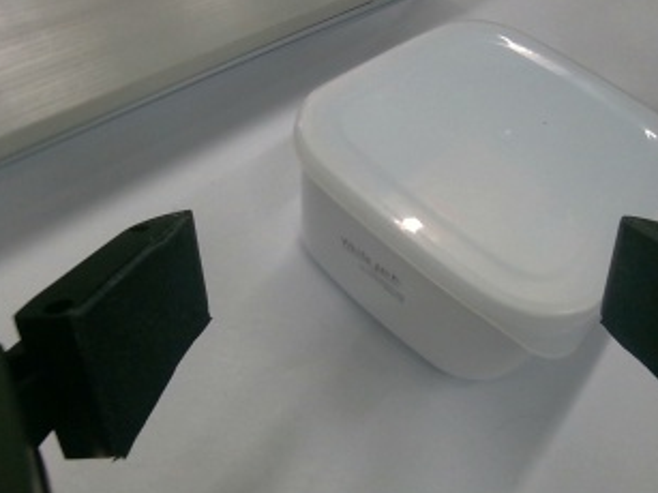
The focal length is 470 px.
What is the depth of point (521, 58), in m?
0.18
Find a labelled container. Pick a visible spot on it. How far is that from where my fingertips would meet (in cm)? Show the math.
Where the fingertips would meet: at (414, 255), depth: about 11.2 cm
Labelled container: at (481, 155), depth: about 15.3 cm
Forward = object depth - fingertip depth = 15.3 - 11.2 = 4.1 cm
Right of the fingertips: about 2.6 cm
Down from the fingertips: about -3.2 cm
Total distance = sqrt(forward^2 + right^2 + down^2) = sqrt(4.1^2 + 2.6^2 + (-3.2)^2) = 5.8 cm
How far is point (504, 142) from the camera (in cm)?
15.8
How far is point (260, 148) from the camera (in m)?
0.23
